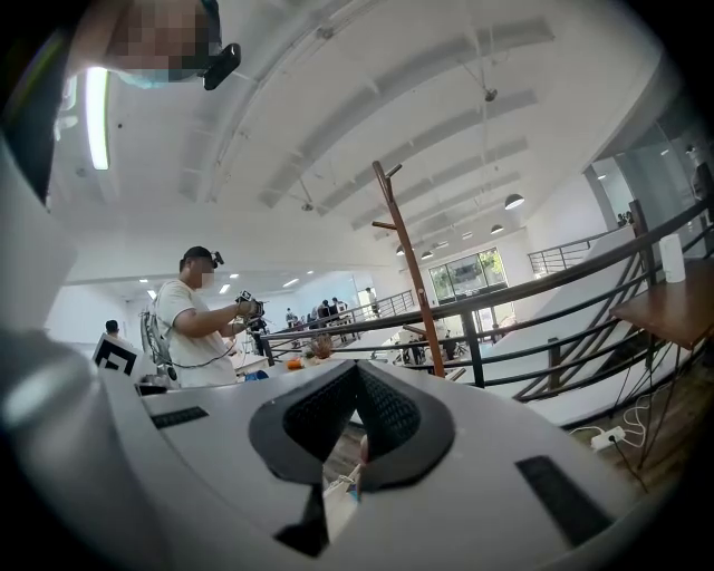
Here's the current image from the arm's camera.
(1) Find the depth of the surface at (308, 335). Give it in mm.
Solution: about 1759 mm
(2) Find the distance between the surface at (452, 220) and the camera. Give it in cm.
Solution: about 543.0 cm
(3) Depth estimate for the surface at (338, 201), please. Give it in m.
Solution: about 3.973 m
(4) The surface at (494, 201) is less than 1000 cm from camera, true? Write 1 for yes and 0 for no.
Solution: 1
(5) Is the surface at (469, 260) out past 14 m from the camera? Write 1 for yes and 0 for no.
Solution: 0
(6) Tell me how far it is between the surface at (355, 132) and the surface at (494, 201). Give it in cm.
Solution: about 522.3 cm
